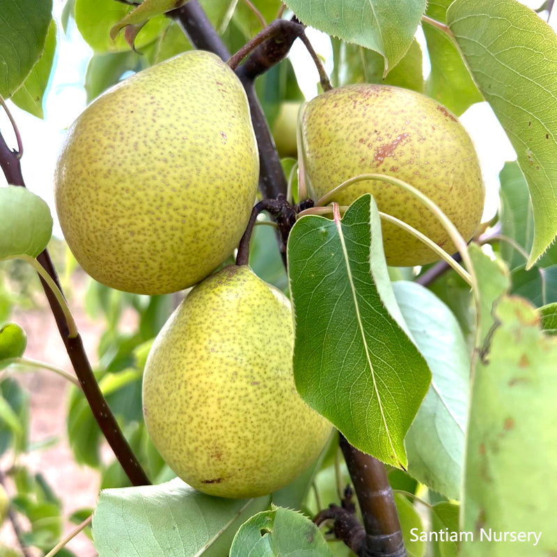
the pear at (159, 176) width across (centimetres): 7
length (the green leaf at (352, 332)) (centimetres): 8
